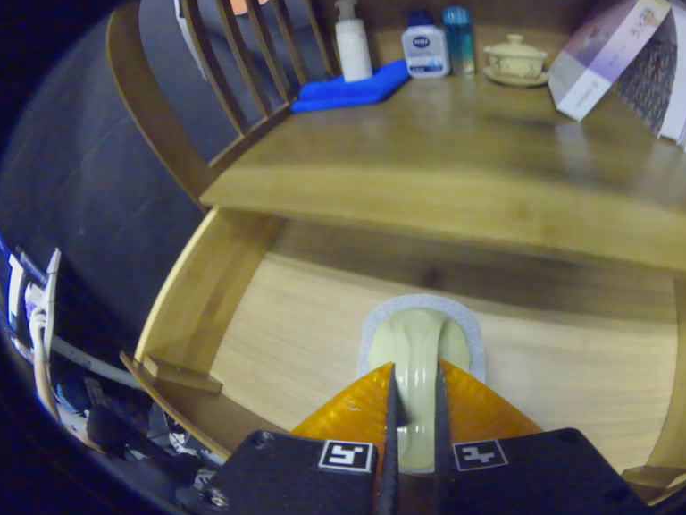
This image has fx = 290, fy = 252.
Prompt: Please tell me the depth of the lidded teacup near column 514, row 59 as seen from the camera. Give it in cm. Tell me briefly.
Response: Estimated at 20.8 cm.

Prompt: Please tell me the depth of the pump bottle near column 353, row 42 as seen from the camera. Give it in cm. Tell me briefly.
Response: Estimated at 30.9 cm.

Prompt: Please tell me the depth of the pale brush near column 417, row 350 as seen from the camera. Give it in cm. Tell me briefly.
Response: Estimated at 13.8 cm.

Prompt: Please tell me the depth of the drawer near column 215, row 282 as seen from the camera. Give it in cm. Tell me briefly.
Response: Estimated at 32.0 cm.

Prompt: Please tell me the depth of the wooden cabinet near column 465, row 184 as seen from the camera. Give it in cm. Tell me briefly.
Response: Estimated at 17.3 cm.

